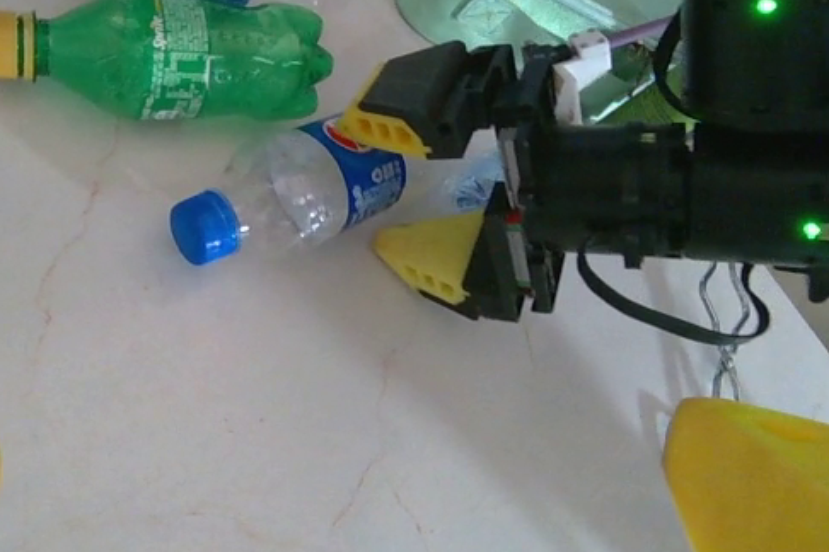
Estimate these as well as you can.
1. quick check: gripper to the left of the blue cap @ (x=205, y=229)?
no
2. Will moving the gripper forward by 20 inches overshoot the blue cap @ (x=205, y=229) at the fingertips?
yes
